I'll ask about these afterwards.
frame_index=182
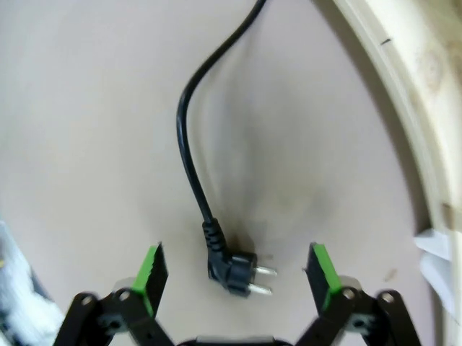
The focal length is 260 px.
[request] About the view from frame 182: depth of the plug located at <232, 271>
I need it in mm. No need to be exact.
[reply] Roughly 187 millimeters.
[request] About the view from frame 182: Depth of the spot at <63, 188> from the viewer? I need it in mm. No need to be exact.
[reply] Roughly 214 millimeters.
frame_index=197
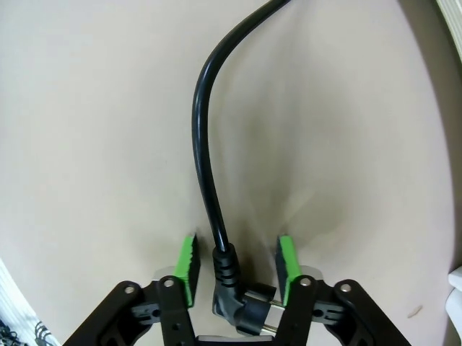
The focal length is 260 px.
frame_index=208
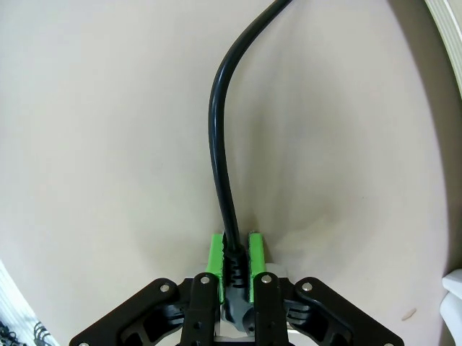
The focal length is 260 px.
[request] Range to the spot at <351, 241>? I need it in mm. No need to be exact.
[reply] Roughly 154 millimeters.
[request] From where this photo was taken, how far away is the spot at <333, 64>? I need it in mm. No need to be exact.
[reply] Roughly 130 millimeters.
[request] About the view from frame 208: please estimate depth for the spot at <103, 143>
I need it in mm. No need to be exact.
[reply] Roughly 151 millimeters.
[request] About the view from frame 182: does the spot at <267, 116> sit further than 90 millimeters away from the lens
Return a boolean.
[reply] True
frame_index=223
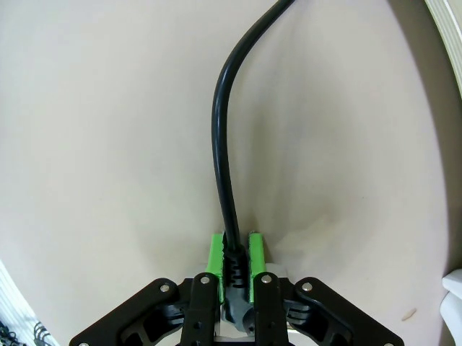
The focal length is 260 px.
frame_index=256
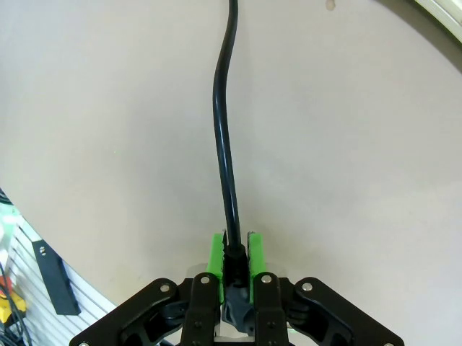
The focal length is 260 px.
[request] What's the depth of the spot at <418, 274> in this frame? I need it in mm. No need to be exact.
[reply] Roughly 196 millimeters.
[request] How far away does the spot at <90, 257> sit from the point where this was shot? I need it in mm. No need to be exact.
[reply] Roughly 221 millimeters.
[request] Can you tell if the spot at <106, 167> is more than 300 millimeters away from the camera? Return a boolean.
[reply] False
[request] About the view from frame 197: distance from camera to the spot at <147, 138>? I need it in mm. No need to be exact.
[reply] Roughly 145 millimeters.
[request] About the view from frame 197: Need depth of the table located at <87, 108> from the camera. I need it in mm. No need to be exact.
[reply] Roughly 143 millimeters.
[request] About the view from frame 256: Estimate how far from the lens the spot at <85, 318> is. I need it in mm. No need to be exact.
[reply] Roughly 381 millimeters.
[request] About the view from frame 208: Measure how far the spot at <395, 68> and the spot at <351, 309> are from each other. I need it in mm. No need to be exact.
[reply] Roughly 135 millimeters.
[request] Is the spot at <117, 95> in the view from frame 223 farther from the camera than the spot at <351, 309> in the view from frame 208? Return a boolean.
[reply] True
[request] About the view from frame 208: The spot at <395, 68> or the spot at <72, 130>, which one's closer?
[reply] The spot at <395, 68>.
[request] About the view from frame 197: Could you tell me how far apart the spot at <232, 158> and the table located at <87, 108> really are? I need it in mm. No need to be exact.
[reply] Roughly 96 millimeters.
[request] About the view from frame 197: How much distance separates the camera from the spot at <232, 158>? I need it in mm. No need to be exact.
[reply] Roughly 144 millimeters.
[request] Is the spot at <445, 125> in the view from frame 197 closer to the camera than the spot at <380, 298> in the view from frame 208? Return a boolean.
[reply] True
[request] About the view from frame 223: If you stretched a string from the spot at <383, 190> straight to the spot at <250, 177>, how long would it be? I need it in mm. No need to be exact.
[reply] Roughly 85 millimeters.
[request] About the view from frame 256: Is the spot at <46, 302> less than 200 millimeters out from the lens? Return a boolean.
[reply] False
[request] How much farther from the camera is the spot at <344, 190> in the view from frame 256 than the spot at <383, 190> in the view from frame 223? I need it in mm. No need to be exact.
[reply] 56 millimeters.
